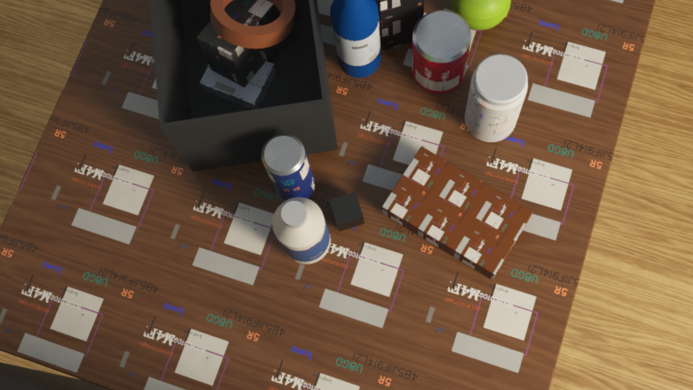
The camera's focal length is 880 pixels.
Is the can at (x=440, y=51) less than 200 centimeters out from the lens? yes
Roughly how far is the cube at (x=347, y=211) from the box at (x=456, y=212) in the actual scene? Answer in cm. 14.0
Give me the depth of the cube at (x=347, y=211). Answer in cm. 113.5
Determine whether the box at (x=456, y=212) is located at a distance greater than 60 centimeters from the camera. yes
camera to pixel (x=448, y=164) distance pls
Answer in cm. 114.0
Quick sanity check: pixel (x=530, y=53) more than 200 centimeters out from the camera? no
